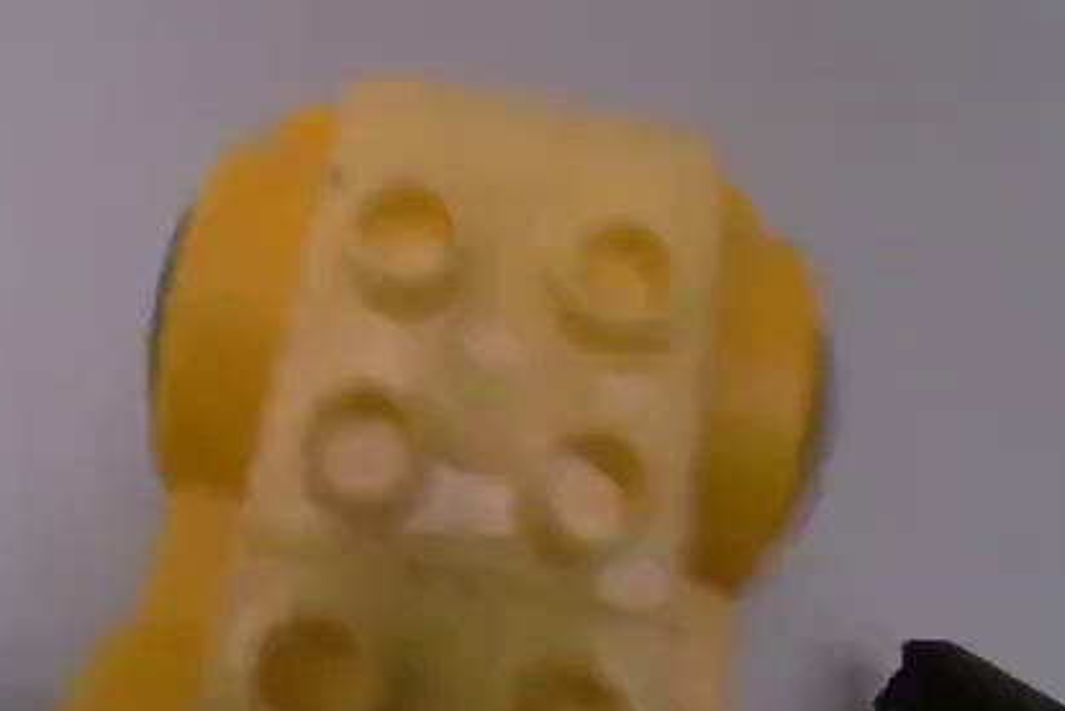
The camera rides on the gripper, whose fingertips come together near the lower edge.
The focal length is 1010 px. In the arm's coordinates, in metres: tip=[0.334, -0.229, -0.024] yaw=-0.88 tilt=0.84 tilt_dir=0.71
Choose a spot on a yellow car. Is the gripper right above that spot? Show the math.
Yellow car: pixel (463, 370)
Where the gripper would land: (409, 701)
Offset right in the picture ≈ 0.006 m
Offset up in the picture ≈ 0.023 m
Picture right, in the arm's axes = (cos(yaw), sin(yaw)) = (cos(-0.88), sin(-0.88)) = (0.637, -0.771)
Picture up, in the arm's axes = (-sin(yaw), cos(yaw)) = (0.771, 0.637)
Move = offset right × picture right + offset up × picture up = 0.006 × (0.637, -0.771) + 0.023 × (0.771, 0.637) = (0.022, 0.010) m
New position = tip + move = (0.334, -0.229) + (0.022, 0.010) = (0.356, -0.219) m
Distance to move = √(0.022² + 0.010²) = 0.024 m
Lined up (within 0.02 m)? 0.024 ≥ 0.02, so no
